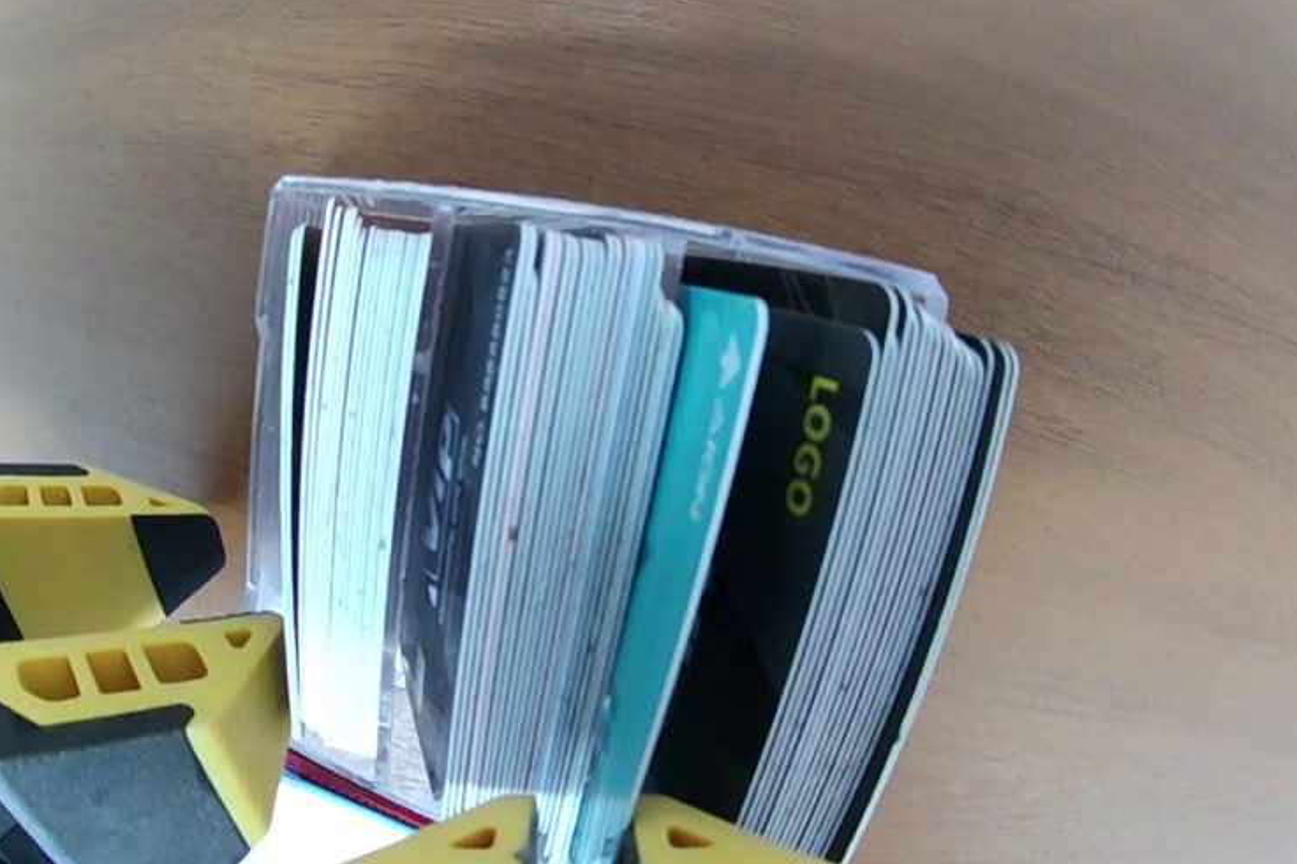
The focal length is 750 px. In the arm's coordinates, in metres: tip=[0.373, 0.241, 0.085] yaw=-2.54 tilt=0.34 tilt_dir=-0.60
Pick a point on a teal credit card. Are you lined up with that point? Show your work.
Teal credit card: at (726, 327)
Spot straight below the gripper: (627, 780)
Offset right in the picture ~ 0.012 m
Offset up in the picture ~ 0.061 m
Picture right, in the arm's axes = (cos(yaw), sin(yaw)) = (cos(-2.54), sin(-2.54)) = (-0.824, -0.566)
Picture up, in the arm's axes = (-sin(yaw), cos(yaw)) = (0.566, -0.824)
Move = offset right * picture right + offset up * picture up = 0.012 * (-0.824, -0.566) + 0.061 * (0.566, -0.824) = (0.025, -0.057) m
Target = tip + move = (0.373, 0.241) + (0.025, -0.057) = (0.398, 0.184) m
Length of the move = sqrt(0.025**2 + (-0.057)**2) = 0.062 m
Lined up (within 0.02 m)? 0.062 >= 0.02, so no
